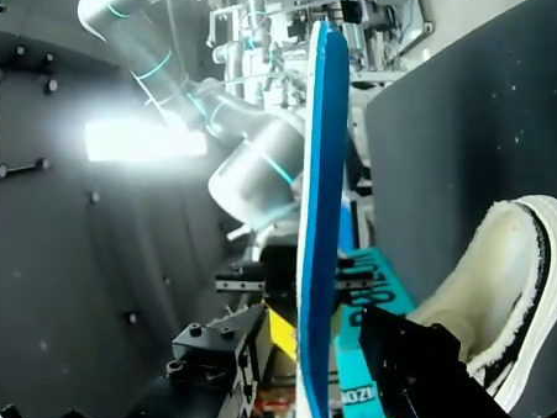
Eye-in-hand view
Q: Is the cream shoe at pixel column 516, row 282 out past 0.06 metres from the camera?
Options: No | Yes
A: Yes
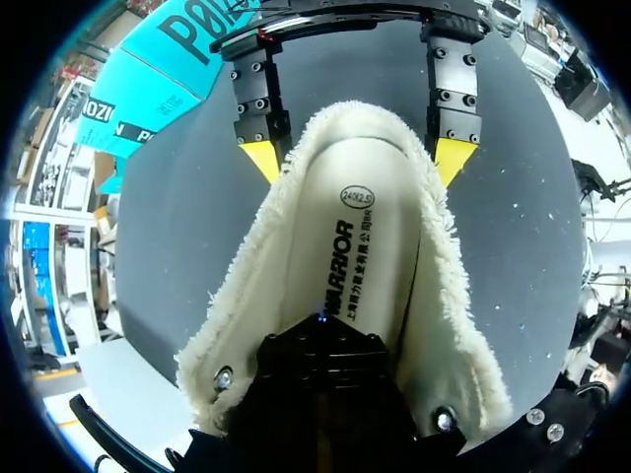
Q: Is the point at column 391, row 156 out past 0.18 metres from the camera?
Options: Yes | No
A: No
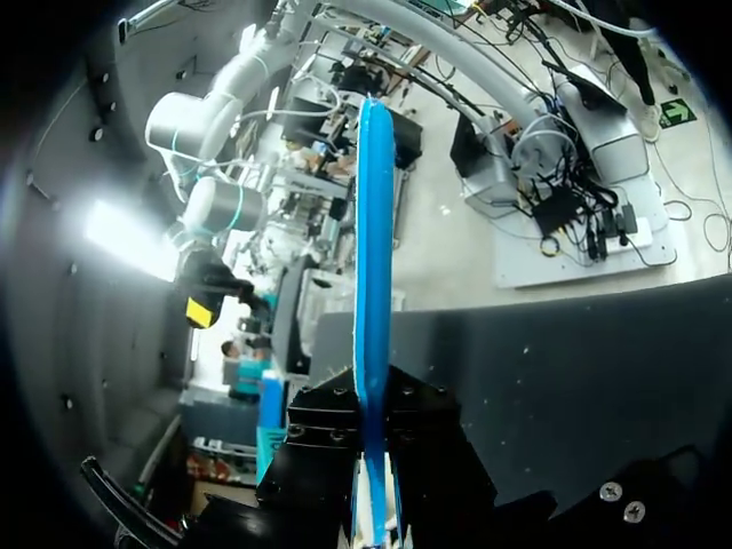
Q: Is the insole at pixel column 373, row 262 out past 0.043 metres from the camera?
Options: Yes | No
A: Yes
